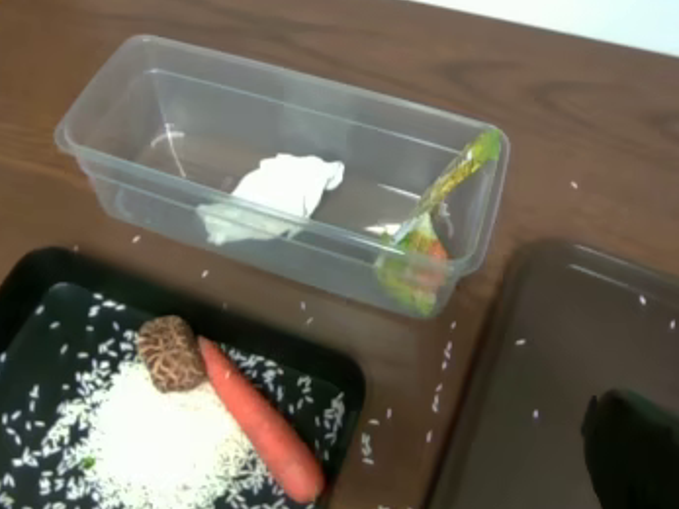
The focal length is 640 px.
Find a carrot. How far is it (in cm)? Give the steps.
Location: (286, 455)
Opposite edges: (200, 341), (316, 497)
Span in the image = sqrt((316 - 200)^2 + (497 - 341)^2) = 194 px
Real span: about 13.0 cm
Distance from the camera = focal length * real span / span in the image = 640 * 13.0 / 194 = 42.9 cm
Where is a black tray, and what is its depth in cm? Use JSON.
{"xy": [6, 359], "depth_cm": 45.9}
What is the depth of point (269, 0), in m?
0.712
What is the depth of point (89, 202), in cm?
55.1
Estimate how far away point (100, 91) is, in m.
0.508
